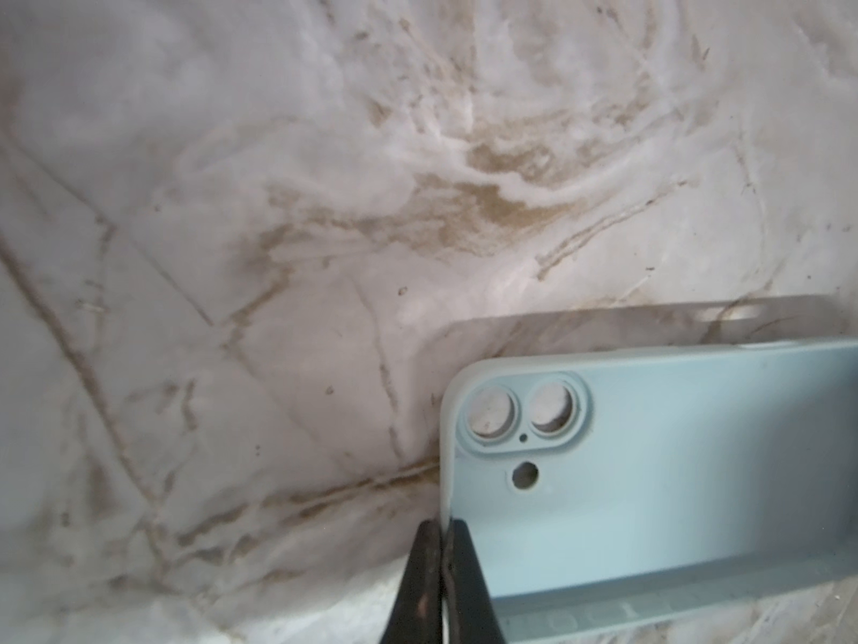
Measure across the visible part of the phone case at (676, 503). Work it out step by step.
True span ≈ 8.6 cm
Endpoints: (666, 347), (684, 611)
Apparent span = sqrt((684 - 666)^2 + (611 - 347)^2) = 265 px
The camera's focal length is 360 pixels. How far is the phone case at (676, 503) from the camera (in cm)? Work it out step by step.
Depth = focal length * true span / apparent span = 360 * 8.6 / 265 = 11.7 cm
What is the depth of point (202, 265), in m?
0.080
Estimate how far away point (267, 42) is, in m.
0.078
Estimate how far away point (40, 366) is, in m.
0.075
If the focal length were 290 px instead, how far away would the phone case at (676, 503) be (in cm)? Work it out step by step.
Depth = focal length * true span / apparent span = 290 * 8.6 / 265 = 9.4 cm
